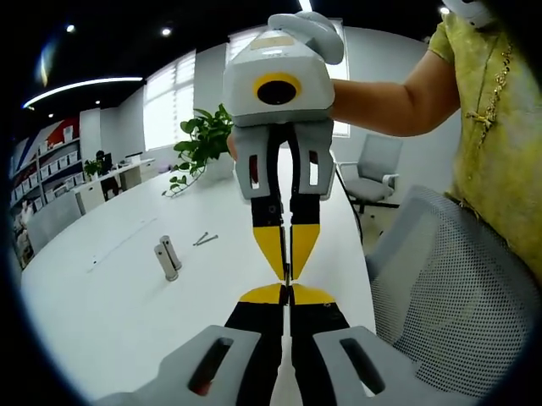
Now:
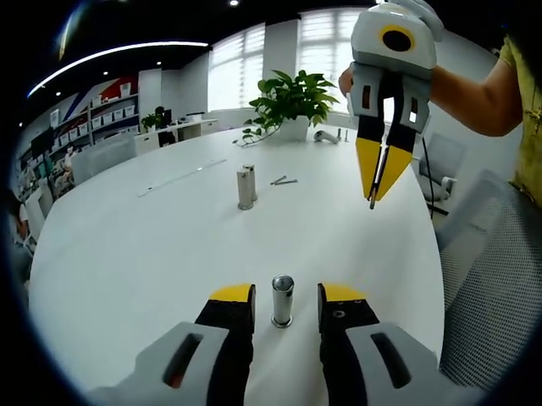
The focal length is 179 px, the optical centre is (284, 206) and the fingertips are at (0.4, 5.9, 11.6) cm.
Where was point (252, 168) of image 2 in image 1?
[168, 241]
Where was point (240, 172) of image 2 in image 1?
[156, 248]
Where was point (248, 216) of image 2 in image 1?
[174, 287]
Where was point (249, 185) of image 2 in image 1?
[168, 258]
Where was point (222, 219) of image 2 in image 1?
[152, 293]
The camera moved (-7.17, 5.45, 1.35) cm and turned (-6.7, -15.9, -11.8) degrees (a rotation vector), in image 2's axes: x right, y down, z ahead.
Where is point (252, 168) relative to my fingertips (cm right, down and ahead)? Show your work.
In image 1: (168, 241)
Lens distortion: too large to triangulate
Depth: about 28.7 cm
Right of the camera = (x - centre x) * depth / focal length = (252 - 284) * 28.7 / 179 = -5.1 cm
Down from the camera = (y - centre y) * depth / focal length = (168 - 206) * 28.7 / 179 = -6.1 cm
From the fingertips = (right, down, depth) - fingertips = (-5.1, -6.1, 28.7) - (0.4, 5.9, 11.6) = (-5.5, -12.0, 17.1) cm
Is that point where the fingertips would close? no
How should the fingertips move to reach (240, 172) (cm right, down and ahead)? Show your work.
In image 1: (156, 248)
Lens distortion: too large to triangulate
Depth: about 26.0 cm
Right of the camera: about -6.6 cm
Down from the camera: about -5.1 cm
From the fingertips = (right, down, depth) - fingertips = (-6.6, -5.1, 26.0) - (0.4, 5.9, 11.6) = (-7.0, -11.0, 14.4) cm
Is that point where the fingertips would close? no
